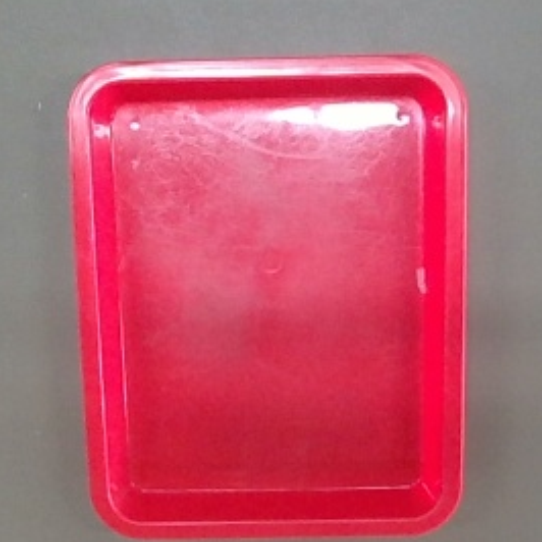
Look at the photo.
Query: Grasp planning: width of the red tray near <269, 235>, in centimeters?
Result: 26.6
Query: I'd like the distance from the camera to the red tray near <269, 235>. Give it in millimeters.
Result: 565
